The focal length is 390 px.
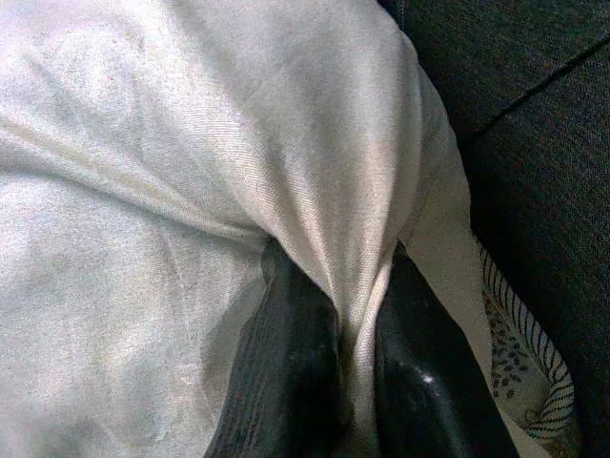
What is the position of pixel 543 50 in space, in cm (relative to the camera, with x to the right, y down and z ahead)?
(11.9, -8.7, 19.2)

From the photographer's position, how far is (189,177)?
0.080 m

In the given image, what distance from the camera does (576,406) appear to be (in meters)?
0.197

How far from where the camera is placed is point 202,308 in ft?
0.297

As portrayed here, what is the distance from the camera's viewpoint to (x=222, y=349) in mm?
91

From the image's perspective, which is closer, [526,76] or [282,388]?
[282,388]

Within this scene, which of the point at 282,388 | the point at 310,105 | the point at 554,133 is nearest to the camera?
the point at 282,388

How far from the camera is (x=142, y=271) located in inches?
3.59

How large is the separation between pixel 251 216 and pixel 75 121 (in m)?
0.048

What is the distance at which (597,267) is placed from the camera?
185mm

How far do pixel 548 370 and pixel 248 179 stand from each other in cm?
20.4

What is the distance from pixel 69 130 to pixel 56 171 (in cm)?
1.1

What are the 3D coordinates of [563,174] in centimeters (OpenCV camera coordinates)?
(12.9, -2.6, 19.3)

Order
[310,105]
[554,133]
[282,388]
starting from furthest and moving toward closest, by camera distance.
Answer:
[554,133] → [310,105] → [282,388]

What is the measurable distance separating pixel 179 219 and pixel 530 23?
8.19 inches

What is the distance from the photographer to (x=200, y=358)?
90 millimetres

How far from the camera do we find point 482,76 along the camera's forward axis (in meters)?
0.243

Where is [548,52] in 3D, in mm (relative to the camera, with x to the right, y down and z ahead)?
(119, -85, 190)

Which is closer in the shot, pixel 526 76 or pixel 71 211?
pixel 71 211

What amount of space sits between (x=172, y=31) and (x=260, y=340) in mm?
63

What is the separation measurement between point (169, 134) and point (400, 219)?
0.049 meters

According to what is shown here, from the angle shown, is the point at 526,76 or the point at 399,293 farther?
the point at 526,76

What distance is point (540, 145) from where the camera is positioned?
0.672 ft
